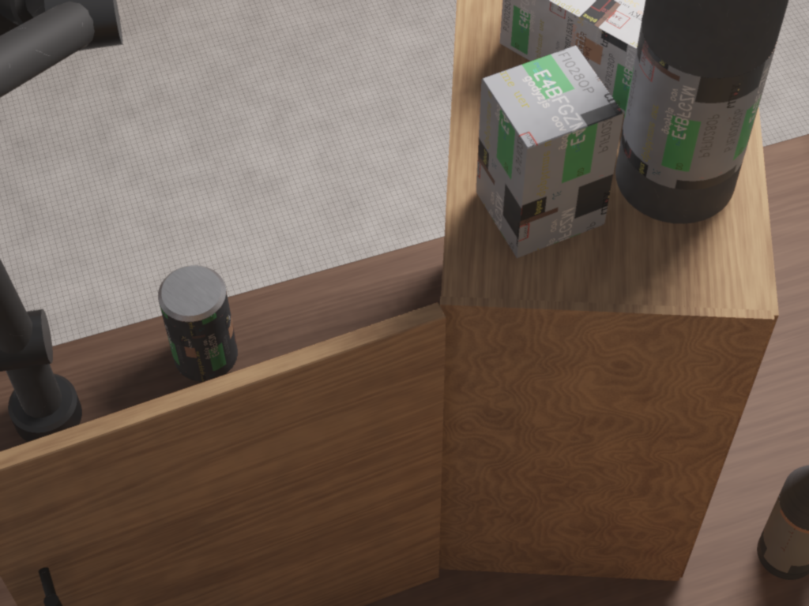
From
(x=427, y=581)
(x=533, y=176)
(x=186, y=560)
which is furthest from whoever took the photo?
(x=427, y=581)

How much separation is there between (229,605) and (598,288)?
1.493 feet

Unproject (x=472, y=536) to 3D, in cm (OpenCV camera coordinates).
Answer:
(6.2, 21.1, 135.7)

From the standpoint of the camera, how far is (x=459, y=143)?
1.124 m

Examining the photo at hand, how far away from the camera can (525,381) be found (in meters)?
1.124

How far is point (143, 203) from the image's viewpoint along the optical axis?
2591 mm

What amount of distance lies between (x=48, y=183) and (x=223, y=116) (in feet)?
1.087

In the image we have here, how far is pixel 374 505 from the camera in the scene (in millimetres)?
1235

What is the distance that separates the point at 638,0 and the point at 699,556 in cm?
57.6

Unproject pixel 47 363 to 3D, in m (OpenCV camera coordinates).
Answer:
(-0.330, 0.056, 1.391)

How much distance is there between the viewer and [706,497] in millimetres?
1267

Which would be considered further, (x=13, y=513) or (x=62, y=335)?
(x=62, y=335)

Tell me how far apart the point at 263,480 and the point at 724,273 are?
0.371 meters

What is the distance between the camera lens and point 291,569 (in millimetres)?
1272

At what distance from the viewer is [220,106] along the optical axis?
2.710 metres

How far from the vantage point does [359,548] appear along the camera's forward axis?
4.244 feet

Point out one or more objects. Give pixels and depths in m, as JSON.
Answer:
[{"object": "can", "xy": [198, 323], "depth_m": 1.442}]

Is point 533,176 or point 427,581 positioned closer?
point 533,176
